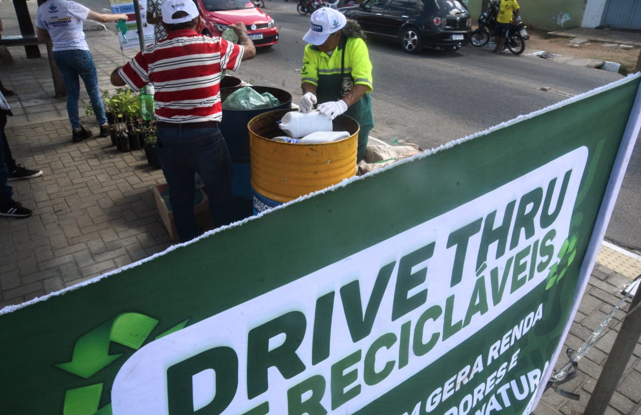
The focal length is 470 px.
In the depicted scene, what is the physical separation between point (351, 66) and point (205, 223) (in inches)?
73.2

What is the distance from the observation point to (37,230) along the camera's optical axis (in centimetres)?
429

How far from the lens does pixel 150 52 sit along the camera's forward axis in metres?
3.04

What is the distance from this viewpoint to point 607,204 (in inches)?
76.0

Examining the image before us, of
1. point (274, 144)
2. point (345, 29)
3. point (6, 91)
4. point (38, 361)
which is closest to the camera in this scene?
point (38, 361)

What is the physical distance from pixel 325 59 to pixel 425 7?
1061cm

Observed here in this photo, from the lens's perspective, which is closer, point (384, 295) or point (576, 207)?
point (384, 295)

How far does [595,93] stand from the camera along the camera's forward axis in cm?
157

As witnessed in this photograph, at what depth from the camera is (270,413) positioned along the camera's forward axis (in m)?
1.11

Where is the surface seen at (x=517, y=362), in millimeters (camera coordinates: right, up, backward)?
(819, -647, -1943)

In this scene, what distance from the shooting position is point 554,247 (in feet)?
5.78

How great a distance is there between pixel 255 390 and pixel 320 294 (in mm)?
258

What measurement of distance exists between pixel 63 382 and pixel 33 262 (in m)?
3.64

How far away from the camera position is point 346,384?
1.26m

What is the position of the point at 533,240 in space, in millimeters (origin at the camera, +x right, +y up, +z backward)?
(731, -112, -1605)

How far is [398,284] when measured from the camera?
124 centimetres

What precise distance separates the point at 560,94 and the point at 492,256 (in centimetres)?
909

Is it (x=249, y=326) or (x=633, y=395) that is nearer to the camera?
(x=249, y=326)

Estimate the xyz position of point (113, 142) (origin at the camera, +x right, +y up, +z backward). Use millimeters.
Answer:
(-2690, 850, -6066)

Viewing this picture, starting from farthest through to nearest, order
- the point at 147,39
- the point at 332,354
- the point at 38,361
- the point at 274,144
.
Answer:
the point at 147,39
the point at 274,144
the point at 332,354
the point at 38,361

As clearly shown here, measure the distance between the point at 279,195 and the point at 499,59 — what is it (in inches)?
465

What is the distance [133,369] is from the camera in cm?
85

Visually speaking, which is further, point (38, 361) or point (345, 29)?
point (345, 29)
